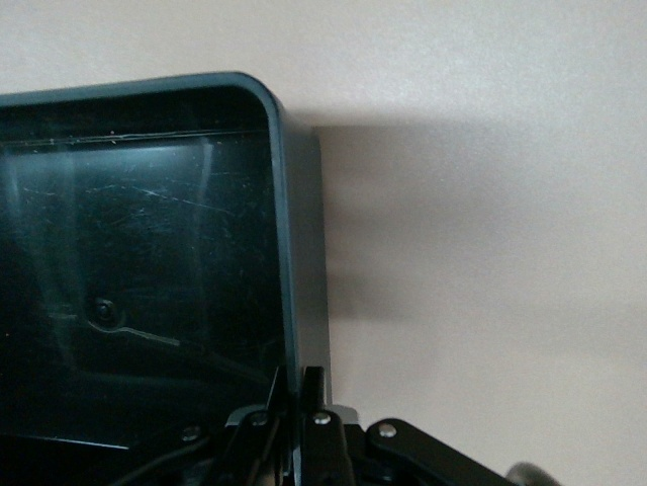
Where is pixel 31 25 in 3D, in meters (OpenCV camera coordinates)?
(-0.171, -0.127, 0.226)

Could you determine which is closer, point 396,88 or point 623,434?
point 396,88

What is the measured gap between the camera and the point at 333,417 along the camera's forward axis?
0.386 feet

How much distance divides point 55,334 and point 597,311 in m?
0.356

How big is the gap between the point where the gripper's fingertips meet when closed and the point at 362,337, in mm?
95

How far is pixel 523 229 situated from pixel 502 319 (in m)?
0.056

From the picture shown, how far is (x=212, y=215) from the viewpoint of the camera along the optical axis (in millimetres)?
231

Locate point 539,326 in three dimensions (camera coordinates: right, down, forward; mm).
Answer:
(127, 49, 231)

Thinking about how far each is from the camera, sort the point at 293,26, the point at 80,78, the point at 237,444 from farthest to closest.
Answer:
the point at 80,78
the point at 293,26
the point at 237,444

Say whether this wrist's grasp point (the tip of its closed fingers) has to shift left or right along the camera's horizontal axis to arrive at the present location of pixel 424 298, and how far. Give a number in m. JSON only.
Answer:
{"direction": "right", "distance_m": 0.070}

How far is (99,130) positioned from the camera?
21.4cm

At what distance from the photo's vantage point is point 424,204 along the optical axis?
8.72 inches

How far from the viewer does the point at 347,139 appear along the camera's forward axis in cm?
21.9

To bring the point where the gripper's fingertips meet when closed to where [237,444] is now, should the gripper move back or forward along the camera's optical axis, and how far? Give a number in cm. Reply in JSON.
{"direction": "back", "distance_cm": 6.1}

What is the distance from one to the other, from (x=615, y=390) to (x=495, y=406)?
69mm

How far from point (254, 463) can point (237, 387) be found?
0.177 metres

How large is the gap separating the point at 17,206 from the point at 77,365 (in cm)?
11.7

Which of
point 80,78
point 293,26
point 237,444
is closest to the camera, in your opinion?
point 237,444

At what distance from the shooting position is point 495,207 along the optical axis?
21.5 cm

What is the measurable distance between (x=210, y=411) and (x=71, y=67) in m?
0.233

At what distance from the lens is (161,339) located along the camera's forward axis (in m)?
0.262

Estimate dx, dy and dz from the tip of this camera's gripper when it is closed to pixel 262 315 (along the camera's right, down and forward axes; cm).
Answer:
(-2.9, -1.6, 7.9)

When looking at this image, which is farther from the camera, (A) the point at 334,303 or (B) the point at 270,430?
(A) the point at 334,303

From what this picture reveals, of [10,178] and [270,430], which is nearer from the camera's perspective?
[270,430]

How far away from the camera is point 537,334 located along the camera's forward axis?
23.2cm

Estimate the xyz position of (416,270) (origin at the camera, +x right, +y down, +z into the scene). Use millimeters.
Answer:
(54, 16, 233)

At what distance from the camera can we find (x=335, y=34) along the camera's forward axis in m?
0.203
